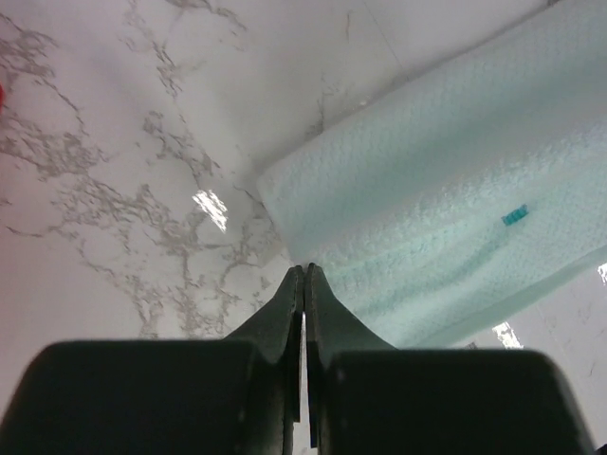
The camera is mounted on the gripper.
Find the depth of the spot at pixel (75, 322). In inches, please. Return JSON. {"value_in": 8.3}
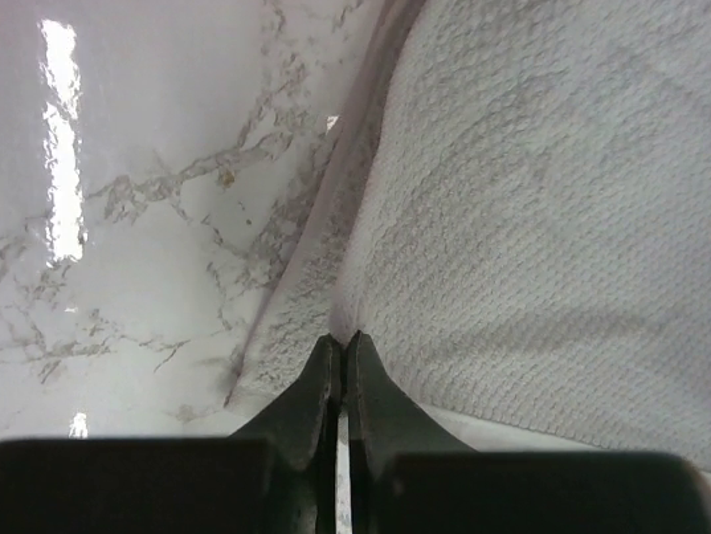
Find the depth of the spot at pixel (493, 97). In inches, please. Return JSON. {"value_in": 6.4}
